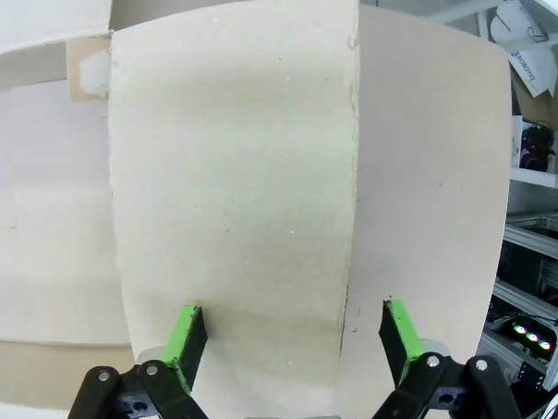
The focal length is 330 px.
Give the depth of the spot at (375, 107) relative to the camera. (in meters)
0.294 m

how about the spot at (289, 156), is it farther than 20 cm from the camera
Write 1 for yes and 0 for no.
0

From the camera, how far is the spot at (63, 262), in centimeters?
25.1 cm

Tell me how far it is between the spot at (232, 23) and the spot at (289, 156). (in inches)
2.2 in

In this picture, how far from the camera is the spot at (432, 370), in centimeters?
8.8 cm

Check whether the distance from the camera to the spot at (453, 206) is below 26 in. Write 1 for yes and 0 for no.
1

